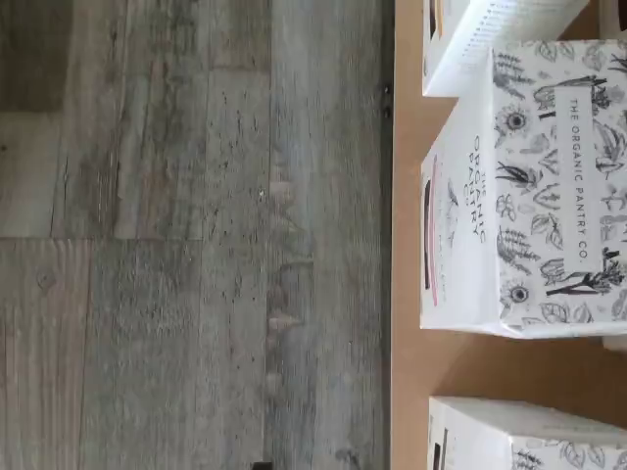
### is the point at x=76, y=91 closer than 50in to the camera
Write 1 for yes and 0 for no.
1

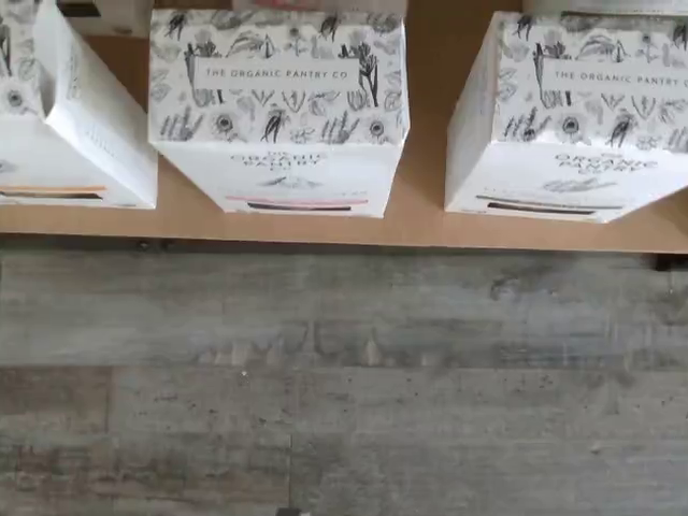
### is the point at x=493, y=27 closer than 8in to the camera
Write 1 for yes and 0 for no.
0

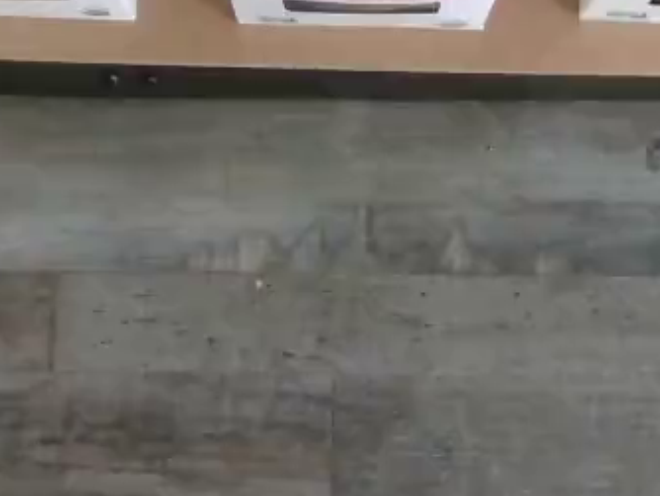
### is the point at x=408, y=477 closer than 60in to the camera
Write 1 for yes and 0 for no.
1

